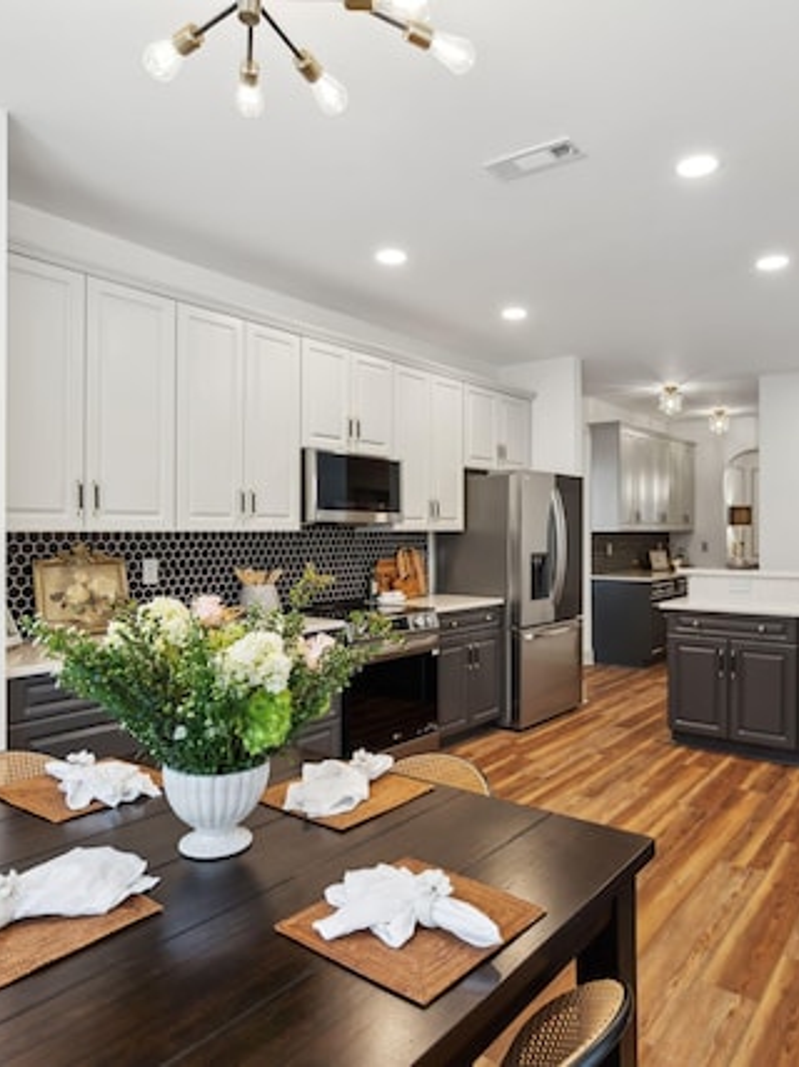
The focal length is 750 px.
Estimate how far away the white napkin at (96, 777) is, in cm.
162.6
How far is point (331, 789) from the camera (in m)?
1.59
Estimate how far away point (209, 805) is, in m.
1.33
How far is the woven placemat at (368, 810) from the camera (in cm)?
162.5
